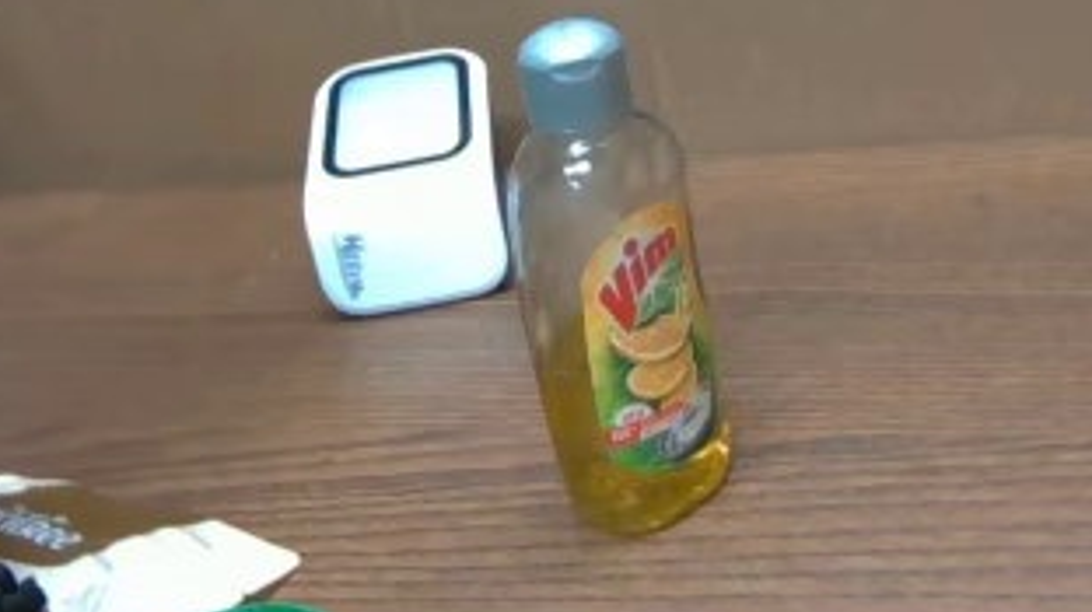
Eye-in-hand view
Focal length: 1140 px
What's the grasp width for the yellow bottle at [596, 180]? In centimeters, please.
roughly 5.5 centimeters
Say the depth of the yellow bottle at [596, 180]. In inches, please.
13.0 inches from the camera.
